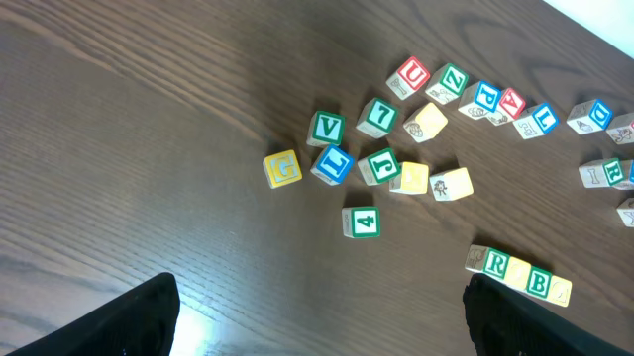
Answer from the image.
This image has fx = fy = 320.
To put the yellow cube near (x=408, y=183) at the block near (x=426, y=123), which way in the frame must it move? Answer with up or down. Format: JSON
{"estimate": "up"}

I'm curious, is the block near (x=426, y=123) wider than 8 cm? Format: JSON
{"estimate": false}

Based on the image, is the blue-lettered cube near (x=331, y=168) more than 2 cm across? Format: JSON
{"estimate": true}

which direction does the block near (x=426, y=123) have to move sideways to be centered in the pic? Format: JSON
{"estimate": "left"}

